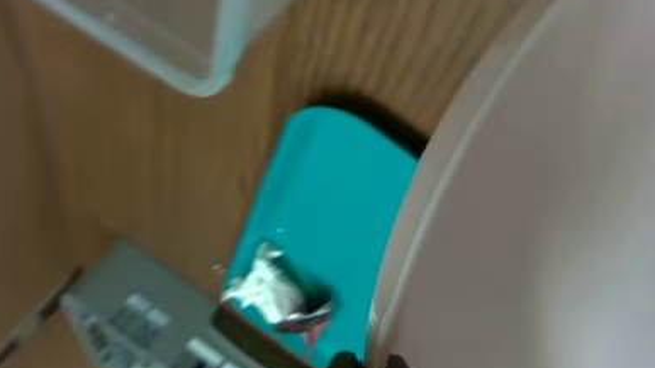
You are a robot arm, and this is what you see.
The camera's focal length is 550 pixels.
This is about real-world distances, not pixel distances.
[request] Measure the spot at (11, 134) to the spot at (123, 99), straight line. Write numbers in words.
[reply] Eight inches
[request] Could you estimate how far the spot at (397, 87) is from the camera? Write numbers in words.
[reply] Twelve inches
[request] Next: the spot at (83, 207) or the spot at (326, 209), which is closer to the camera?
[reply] The spot at (326, 209)
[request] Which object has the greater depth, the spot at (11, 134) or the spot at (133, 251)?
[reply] The spot at (133, 251)
